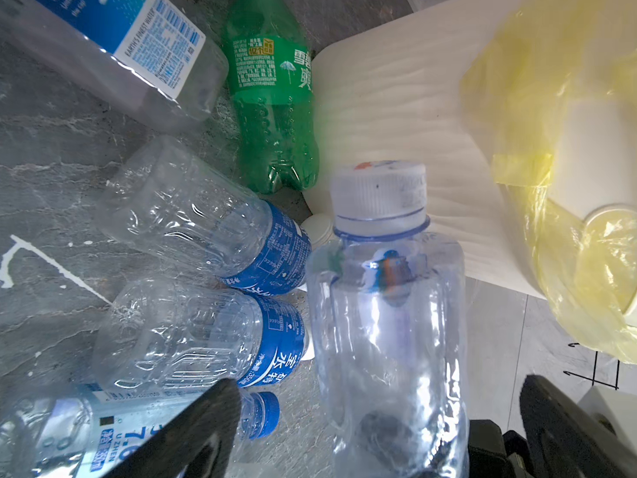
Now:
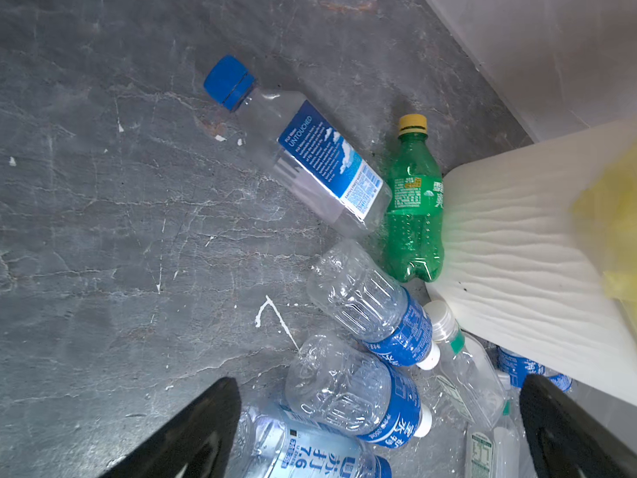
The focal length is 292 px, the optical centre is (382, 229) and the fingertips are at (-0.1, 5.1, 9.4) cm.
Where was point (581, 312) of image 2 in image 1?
[467, 207]
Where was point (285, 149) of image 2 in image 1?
out of view
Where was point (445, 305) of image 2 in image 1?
[328, 218]
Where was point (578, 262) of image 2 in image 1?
[467, 149]
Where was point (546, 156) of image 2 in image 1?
[435, 20]
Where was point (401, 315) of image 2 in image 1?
[263, 237]
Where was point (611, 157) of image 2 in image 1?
[506, 14]
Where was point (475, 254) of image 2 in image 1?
[358, 152]
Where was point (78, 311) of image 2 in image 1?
out of view
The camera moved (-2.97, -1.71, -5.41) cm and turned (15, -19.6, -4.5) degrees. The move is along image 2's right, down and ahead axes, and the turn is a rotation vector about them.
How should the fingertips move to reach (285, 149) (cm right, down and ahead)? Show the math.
Same point in image 1: out of view, so can't triangulate
Estimated depth ≈ 20.7 cm
Right of the camera ≈ -6.9 cm
Down from the camera ≈ -5.3 cm
From the fingertips = (right, down, depth) - fingertips = (-6.9, -5.3, 20.7) - (-0.1, 5.1, 9.4) = (-6.8, -10.4, 11.3) cm
Between the fingers? no
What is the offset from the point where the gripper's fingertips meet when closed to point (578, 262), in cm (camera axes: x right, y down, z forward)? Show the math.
Same point in image 1: (467, 149)
Lens distortion: small, but non-square pixels can throw off triangulation
Estimated depth ≈ 21.1 cm
Right of the camera ≈ 14.2 cm
Down from the camera ≈ 2.2 cm
From the fingertips = (right, down, depth) - fingertips = (14.2, 2.2, 21.1) - (-0.1, 5.1, 9.4) = (14.3, -2.9, 11.7) cm
Between the fingers? no
